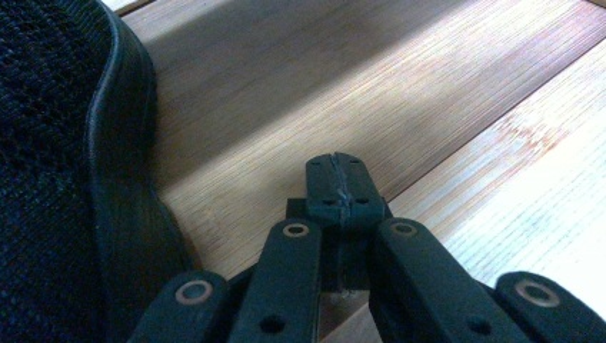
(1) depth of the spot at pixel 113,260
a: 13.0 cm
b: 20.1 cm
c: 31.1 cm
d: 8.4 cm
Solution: d
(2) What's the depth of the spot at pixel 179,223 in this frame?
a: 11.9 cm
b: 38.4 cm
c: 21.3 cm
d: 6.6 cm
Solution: a
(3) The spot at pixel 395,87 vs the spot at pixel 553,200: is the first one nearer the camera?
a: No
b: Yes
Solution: a
